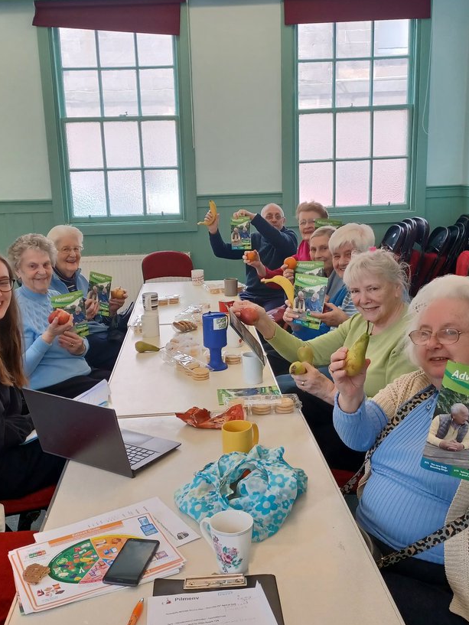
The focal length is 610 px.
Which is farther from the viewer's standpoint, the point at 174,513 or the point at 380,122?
the point at 380,122

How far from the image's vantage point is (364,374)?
169cm

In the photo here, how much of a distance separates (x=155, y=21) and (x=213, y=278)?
248 cm

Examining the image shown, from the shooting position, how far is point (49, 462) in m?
2.07

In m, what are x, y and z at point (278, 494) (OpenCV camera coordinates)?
(0.10, 0.41, 1.37)

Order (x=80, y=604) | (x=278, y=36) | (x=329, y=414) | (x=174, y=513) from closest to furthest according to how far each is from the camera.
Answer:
1. (x=80, y=604)
2. (x=174, y=513)
3. (x=329, y=414)
4. (x=278, y=36)

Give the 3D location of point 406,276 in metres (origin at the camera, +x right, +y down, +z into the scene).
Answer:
(0.71, -0.15, 2.53)

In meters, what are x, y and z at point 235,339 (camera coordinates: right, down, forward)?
(0.00, 0.13, 2.93)

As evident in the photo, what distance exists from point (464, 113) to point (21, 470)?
5.59 m

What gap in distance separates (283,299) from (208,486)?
11.1 feet

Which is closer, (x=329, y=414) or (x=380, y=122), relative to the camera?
(x=329, y=414)

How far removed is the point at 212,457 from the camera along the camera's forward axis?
171 centimetres

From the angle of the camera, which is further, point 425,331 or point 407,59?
point 407,59

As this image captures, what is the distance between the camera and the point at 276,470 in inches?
57.2

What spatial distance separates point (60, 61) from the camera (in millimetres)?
5915

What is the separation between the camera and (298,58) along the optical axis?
5.92 m

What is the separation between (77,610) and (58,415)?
0.62 meters

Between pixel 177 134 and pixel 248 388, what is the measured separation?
174 inches

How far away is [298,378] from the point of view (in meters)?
1.98

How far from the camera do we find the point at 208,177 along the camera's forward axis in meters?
6.09

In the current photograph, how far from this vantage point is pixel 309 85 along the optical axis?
6015 millimetres

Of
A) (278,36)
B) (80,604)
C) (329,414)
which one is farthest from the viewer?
(278,36)

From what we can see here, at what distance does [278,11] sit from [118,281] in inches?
118
